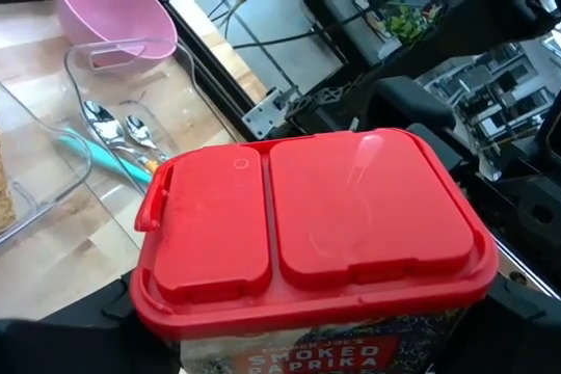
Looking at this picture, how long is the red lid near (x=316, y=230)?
The actual length of the red lid near (x=316, y=230) is close to 0.063 meters.
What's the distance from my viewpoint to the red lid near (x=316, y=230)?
By my estimate, the red lid near (x=316, y=230) is 0.062 meters from the camera.
